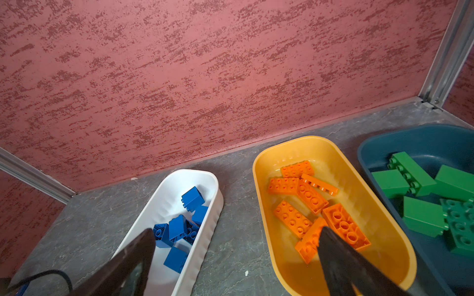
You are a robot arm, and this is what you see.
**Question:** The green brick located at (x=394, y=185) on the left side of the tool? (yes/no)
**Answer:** No.

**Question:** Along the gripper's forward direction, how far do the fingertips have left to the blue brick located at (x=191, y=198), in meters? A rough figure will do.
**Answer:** 0.23 m.

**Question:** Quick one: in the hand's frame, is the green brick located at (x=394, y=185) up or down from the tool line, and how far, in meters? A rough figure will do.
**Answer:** 0.09 m down.

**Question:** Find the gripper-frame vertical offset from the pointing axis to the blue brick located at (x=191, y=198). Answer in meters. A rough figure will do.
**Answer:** 0.19 m down.

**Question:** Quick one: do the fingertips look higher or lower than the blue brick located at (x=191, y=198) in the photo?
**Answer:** Lower.

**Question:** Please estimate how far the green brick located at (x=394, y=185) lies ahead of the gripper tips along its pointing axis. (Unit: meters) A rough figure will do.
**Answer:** 0.14 m.

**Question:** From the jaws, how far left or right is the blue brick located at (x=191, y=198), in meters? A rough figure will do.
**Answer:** 0.09 m to the left.

